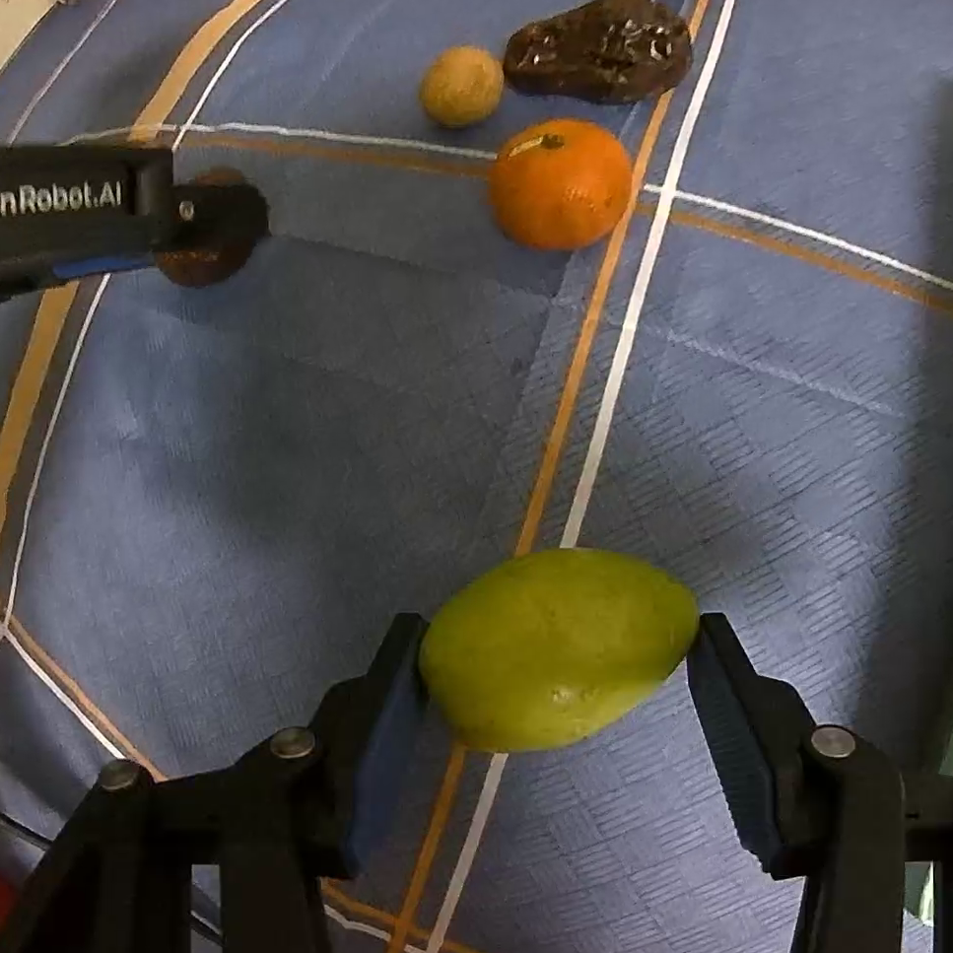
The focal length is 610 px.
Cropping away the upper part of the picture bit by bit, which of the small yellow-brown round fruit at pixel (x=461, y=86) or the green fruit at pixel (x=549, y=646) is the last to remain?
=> the green fruit
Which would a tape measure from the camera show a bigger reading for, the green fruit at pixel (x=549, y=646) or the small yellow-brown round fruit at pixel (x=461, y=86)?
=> the small yellow-brown round fruit
